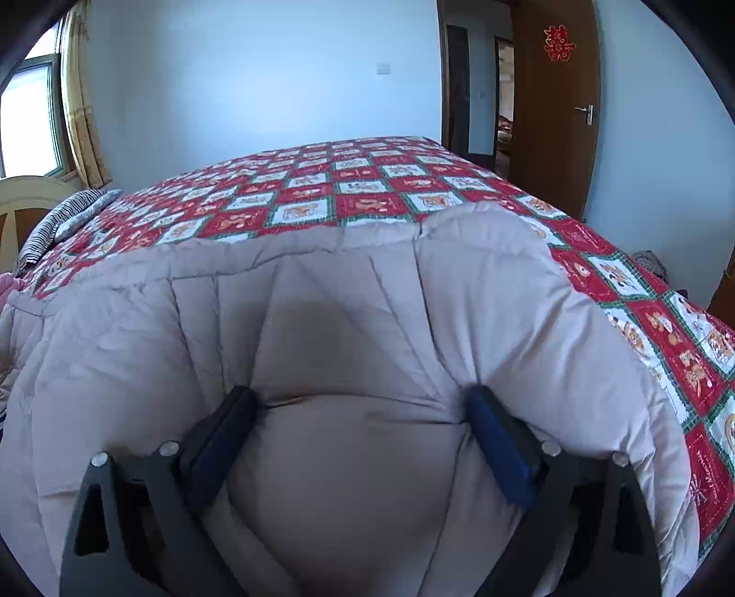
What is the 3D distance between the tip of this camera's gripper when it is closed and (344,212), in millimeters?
273

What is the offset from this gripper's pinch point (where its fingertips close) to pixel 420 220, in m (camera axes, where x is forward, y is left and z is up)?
(0.190, -0.072, 0.149)

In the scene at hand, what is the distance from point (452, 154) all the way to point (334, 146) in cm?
42.4

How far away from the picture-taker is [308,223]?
33.2 cm

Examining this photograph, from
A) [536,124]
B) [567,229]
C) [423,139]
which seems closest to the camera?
[567,229]

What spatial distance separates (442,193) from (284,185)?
304mm

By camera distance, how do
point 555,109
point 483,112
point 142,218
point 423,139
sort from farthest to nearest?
1. point 483,112
2. point 555,109
3. point 423,139
4. point 142,218

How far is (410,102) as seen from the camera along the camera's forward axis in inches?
62.47

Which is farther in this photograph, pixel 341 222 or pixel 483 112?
pixel 483 112

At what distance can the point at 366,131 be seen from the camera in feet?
5.627

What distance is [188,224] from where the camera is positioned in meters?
0.380

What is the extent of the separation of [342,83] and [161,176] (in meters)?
1.518

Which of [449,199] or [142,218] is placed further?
[142,218]

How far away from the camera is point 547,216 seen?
1.136 ft

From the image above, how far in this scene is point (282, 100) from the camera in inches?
58.06

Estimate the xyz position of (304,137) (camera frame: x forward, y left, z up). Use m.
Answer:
(1.686, 0.387, 1.246)

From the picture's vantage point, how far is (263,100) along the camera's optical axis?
4.735ft

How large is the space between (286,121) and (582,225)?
1.943 metres

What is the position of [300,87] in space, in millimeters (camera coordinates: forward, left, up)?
(1429, 398, 1545)

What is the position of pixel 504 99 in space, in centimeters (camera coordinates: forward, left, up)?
(266.1, -200.9, 297.1)

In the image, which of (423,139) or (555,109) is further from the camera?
(555,109)

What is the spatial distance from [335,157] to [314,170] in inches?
5.58

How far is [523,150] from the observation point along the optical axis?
1.839 m

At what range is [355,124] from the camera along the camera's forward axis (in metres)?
1.673

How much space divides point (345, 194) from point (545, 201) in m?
2.170

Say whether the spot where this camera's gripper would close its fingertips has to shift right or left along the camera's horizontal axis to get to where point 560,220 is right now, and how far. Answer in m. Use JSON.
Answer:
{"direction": "right", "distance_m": 0.308}
